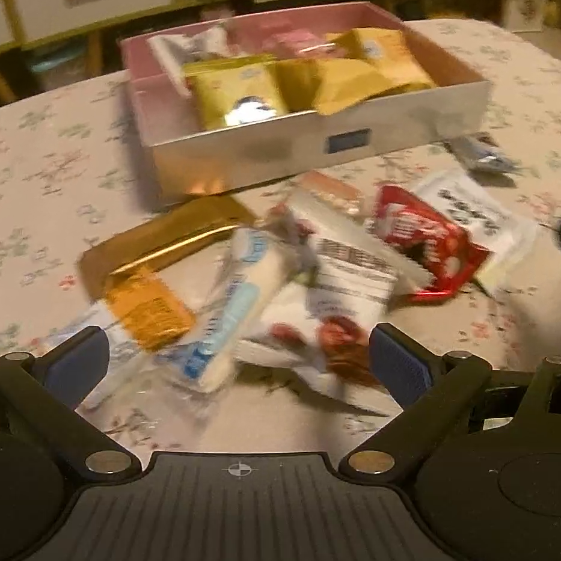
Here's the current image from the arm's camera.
Listing them left to right as the camera sees them, which should I name first, the red pack seen at (427, 246) or the gold pack seen at (150, 249)?
[A] the gold pack
[B] the red pack
Answer: [A]
With y measured downward from the top of the image, whose center has the lower y number, the gold pack seen at (150, 249) or the small silver-blue sachet seen at (484, 153)?
[A] the small silver-blue sachet
[B] the gold pack
Answer: [A]
Is the red pack seen at (427, 246) lost if only the left half of the frame is kept?
[A] yes
[B] no
Answer: [A]
Suppose the right side of the image were blacked out. Would the gold pack seen at (150, 249) be hidden?
[A] no
[B] yes
Answer: [A]
